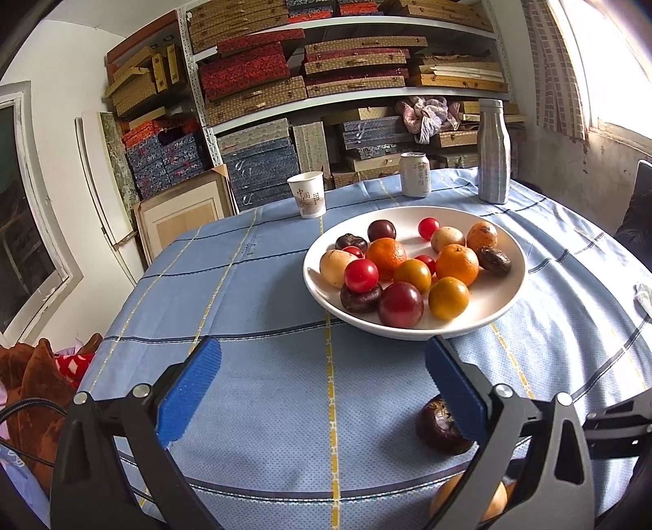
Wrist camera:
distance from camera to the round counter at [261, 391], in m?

Estimated at 0.194 metres.

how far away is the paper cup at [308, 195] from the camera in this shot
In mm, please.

Roughly 471 millimetres.

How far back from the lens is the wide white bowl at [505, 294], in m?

About 0.195 metres from the camera.

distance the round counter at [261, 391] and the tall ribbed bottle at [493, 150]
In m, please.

Just about 0.528 metres.

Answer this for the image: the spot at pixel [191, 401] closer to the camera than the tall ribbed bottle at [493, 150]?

yes

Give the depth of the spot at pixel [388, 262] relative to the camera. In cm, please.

Somewhere near 25.2 centimetres.

